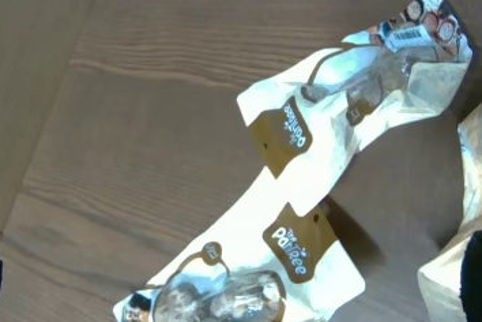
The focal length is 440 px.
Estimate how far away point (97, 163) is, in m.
0.568
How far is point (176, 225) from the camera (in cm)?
48.1
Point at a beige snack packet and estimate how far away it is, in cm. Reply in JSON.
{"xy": [375, 83], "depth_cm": 40.1}
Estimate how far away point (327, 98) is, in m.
0.400
